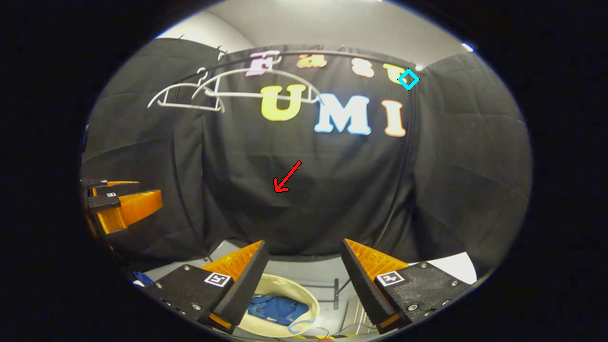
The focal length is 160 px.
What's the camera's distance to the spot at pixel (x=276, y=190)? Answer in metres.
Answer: 0.953 m
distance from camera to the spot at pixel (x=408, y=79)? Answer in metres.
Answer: 0.756 m
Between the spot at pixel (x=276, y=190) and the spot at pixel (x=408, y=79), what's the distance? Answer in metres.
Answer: 1.401 m
